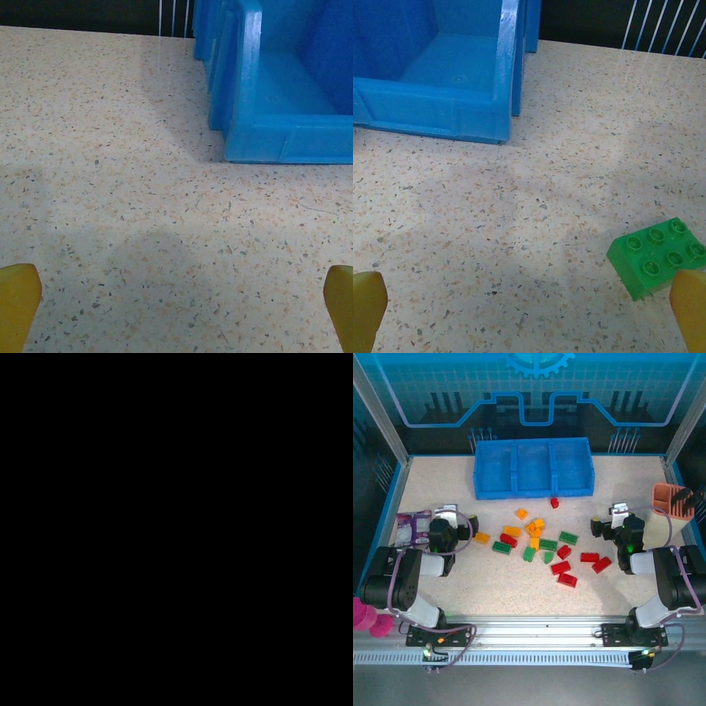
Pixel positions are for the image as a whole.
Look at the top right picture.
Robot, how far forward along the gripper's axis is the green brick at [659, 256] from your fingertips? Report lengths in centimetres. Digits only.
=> 5.9
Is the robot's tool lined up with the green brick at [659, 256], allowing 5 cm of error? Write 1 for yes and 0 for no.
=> 0
